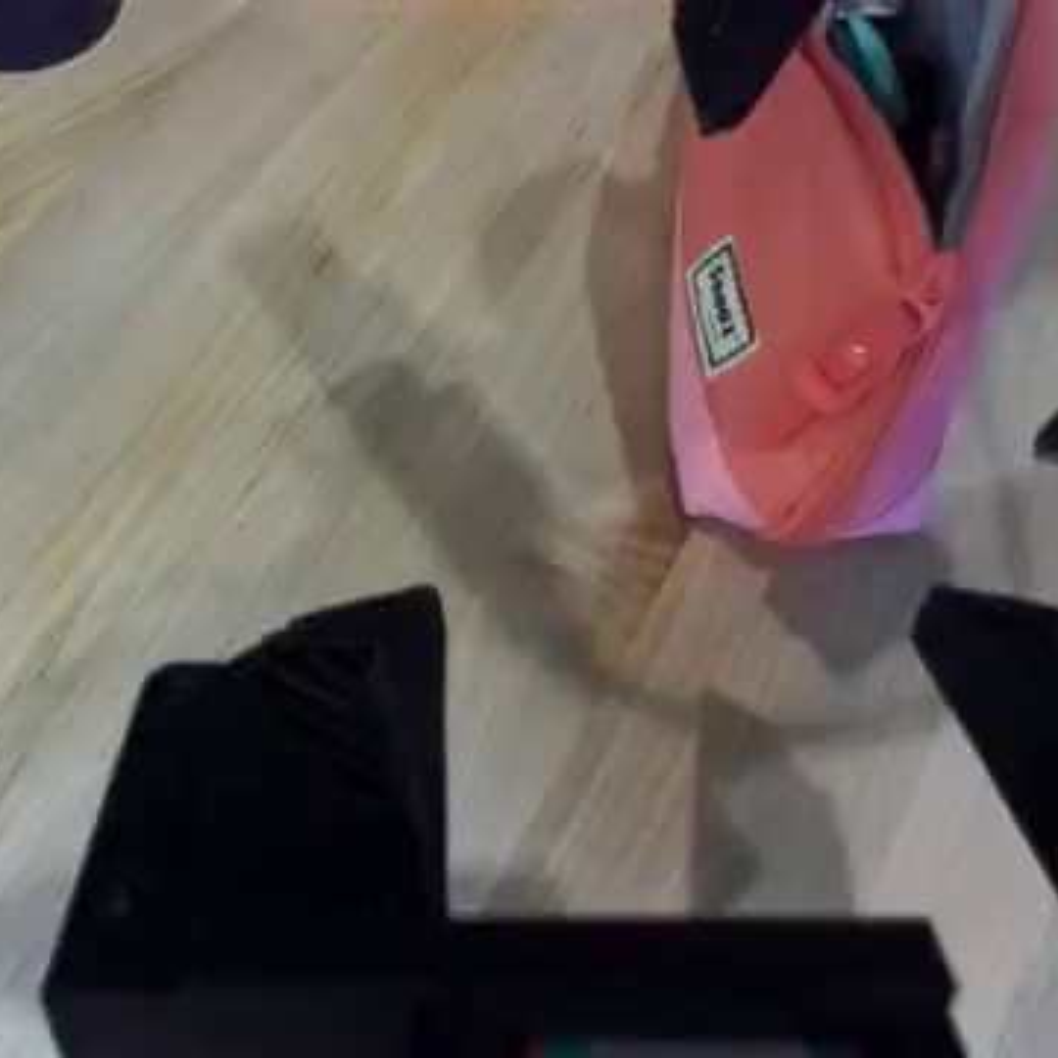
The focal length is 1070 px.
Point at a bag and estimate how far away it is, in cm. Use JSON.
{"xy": [821, 336], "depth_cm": 27.3}
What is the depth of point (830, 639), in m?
0.32
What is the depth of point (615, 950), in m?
0.09
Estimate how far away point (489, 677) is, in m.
0.30
